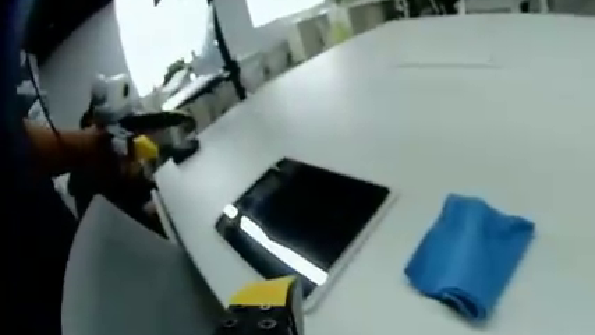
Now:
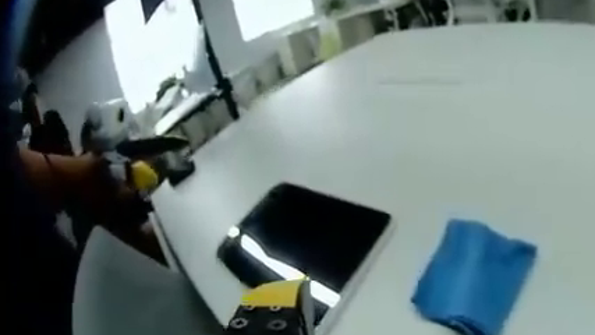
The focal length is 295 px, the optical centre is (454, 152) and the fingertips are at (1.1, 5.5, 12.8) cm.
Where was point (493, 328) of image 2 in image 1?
[488, 302]
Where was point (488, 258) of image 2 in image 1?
[486, 234]
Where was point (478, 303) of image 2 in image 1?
[473, 277]
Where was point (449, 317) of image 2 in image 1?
[442, 290]
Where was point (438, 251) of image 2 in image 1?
[435, 225]
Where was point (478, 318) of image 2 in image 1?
[472, 292]
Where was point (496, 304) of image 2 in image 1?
[492, 279]
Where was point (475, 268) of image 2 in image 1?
[472, 243]
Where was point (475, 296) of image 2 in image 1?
[471, 270]
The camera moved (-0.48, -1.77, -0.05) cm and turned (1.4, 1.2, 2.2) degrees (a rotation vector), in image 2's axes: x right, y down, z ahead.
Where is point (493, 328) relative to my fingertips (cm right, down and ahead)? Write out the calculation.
Match in image 1: (488, 302)
Lens distortion: too large to triangulate
Depth ≈ 18.1 cm
Right of the camera ≈ 2.8 cm
Down from the camera ≈ 12.5 cm
From the fingertips = (right, down, depth) − fingertips = (2.8, 12.5, 18.1) − (1.1, 5.5, 12.8) = (1.7, 7.0, 5.3) cm
If I closed now, would that point be between the fingertips? no
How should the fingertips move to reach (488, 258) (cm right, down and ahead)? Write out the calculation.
Match in image 1: (486, 234)
Lens distortion: too large to triangulate
Depth ≈ 23.1 cm
Right of the camera ≈ 2.8 cm
Down from the camera ≈ 8.8 cm
From the fingertips = (right, down, depth) − fingertips = (2.8, 8.8, 23.1) − (1.1, 5.5, 12.8) = (1.7, 3.3, 10.3) cm
If I closed now, would that point be between the fingertips? no
